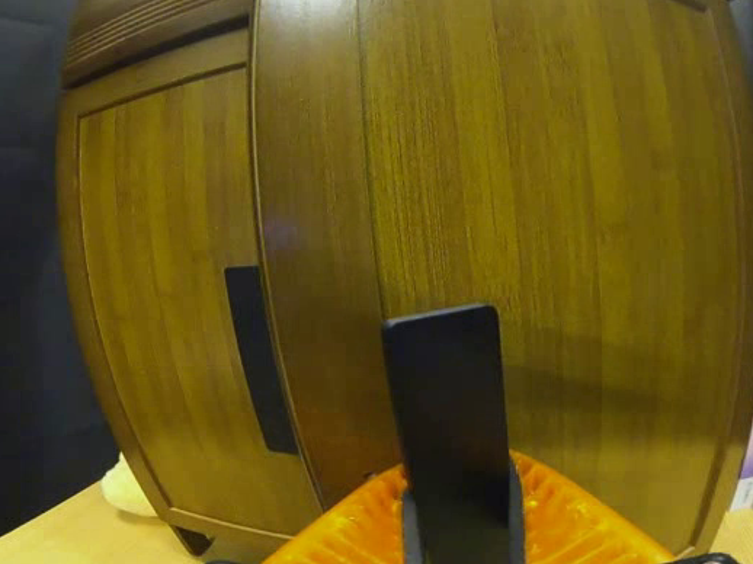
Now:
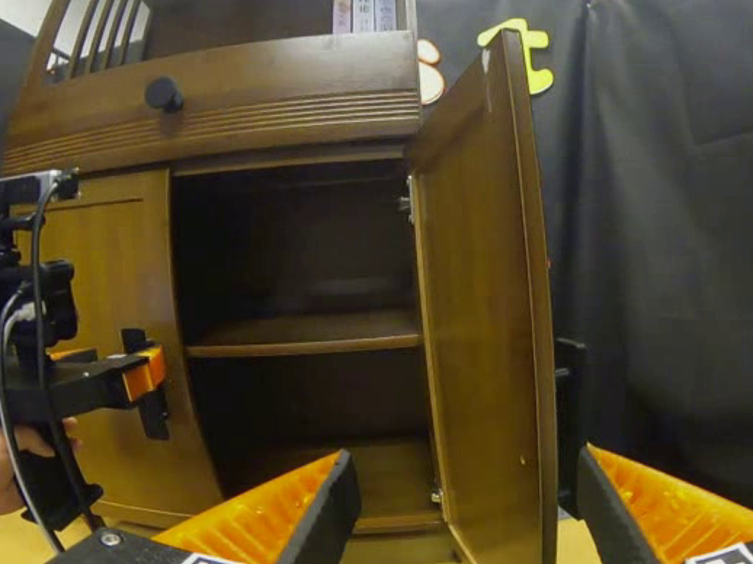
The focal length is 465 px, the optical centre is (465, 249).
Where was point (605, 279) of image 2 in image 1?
out of view
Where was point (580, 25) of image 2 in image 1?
out of view
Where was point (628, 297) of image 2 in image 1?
out of view
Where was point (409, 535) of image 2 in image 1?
hidden
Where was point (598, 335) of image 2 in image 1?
out of view
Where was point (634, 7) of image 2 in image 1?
out of view
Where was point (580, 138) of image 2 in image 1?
out of view
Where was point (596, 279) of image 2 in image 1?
out of view
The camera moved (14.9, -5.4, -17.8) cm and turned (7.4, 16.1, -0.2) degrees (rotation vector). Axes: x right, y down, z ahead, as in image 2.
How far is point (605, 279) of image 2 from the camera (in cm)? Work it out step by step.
Match in image 1: out of view, so can't triangulate
Depth by eye ≈ 108.8 cm
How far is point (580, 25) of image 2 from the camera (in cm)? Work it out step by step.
Match in image 1: out of view, so can't triangulate
Depth by eye ≈ 122.6 cm
